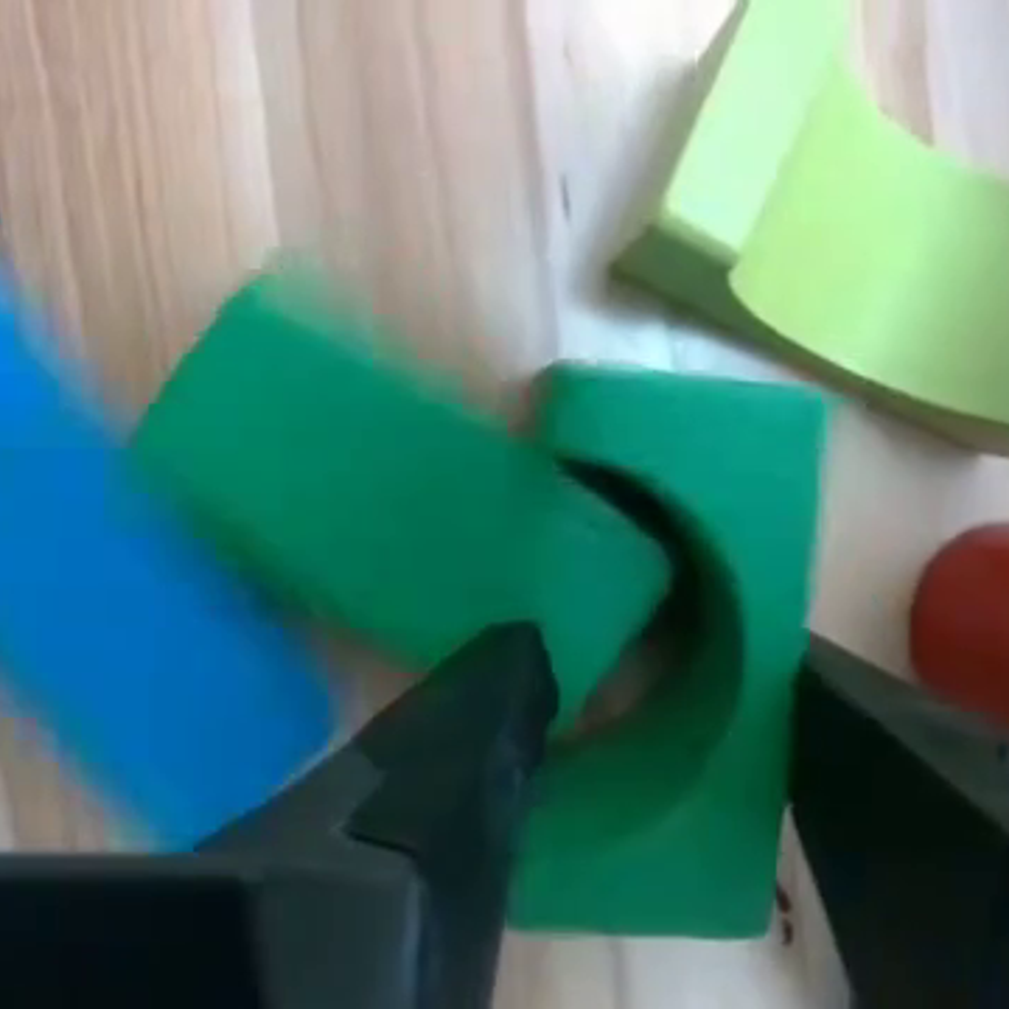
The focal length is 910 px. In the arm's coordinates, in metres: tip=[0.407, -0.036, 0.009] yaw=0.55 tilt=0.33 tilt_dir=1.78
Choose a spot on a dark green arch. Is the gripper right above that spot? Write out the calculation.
Dark green arch: at (699, 651)
Spot straight below the gripper: (653, 664)
Offset right in the image: about 0.006 m
Offset up in the image: about 0.001 m
Image right, in the arm's axes = (cos(yaw), sin(yaw)) = (cos(0.55), sin(0.55)) = (0.853, 0.523)
Image up, in the arm's axes = (-sin(yaw), cos(yaw)) = (-0.523, 0.853)
Move = offset right * image right + offset up * image up = 0.006 * (0.853, 0.523) + 0.001 * (-0.523, 0.853) = (0.005, 0.004) m
Goal = tip + move = (0.407, -0.036) + (0.005, 0.004) = (0.412, -0.032) m
Distance to move = sqrt(0.005^2 + 0.004^2) = 0.006 m
Lined up (within 0.02 m)? 0.006 < 0.02, so yes
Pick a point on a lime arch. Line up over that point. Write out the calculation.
Lime arch: at (917, 259)
Spot straight below the gripper: (653, 664)
Offset right in the image: about 0.031 m
Offset up in the image: about 0.048 m
Image right, in the arm's axes = (cos(yaw), sin(yaw)) = (cos(0.55), sin(0.55)) = (0.853, 0.523)
Image up, in the arm's axes = (-sin(yaw), cos(yaw)) = (-0.523, 0.853)
Move = offset right * image right + offset up * image up = 0.031 * (0.853, 0.523) + 0.048 * (-0.523, 0.853) = (0.001, 0.057) m
Goal = tip + move = (0.407, -0.036) + (0.001, 0.057) = (0.408, 0.021) m
Distance to move = sqrt(0.001^2 + 0.057^2) = 0.057 m
Lined up before moving (within 0.02 m)? 0.057 >= 0.02, so no
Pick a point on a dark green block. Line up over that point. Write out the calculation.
Dark green block: at (390, 542)
Spot straight below the gripper: (653, 664)
Offset right in the image: about -0.031 m
Offset up in the image: about 0.015 m
Image right, in the arm's axes = (cos(yaw), sin(yaw)) = (cos(0.55), sin(0.55)) = (0.853, 0.523)
Image up, in the arm's axes = (-sin(yaw), cos(yaw)) = (-0.523, 0.853)
Move = offset right * image right + offset up * image up = -0.031 * (0.853, 0.523) + 0.015 * (-0.523, 0.853) = (-0.034, -0.003) m
Goal = tip + move = (0.407, -0.036) + (-0.034, -0.003) = (0.373, -0.039) m
Distance to move = sqrt((-0.034)^2 + (-0.003)^2) = 0.034 m
Lined up before moving (within 0.02 m)? 0.034 >= 0.02, so no
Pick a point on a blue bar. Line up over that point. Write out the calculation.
Blue bar: at (4, 505)
Spot straight below the gripper: (653, 664)
Offset right in the image: about -0.072 m
Offset up in the image: about 0.019 m
Image right, in the arm's axes = (cos(yaw), sin(yaw)) = (cos(0.55), sin(0.55)) = (0.853, 0.523)
Image up, in the arm's axes = (-sin(yaw), cos(yaw)) = (-0.523, 0.853)
Move = offset right * image right + offset up * image up = -0.072 * (0.853, 0.523) + 0.019 * (-0.523, 0.853) = (-0.071, -0.021) m
Goal = tip + move = (0.407, -0.036) + (-0.071, -0.021) = (0.336, -0.057) m
Distance to move = sqrt((-0.071)^2 + (-0.021)^2) = 0.074 m
Lined up before moving (within 0.02 m)? 0.074 >= 0.02, so no
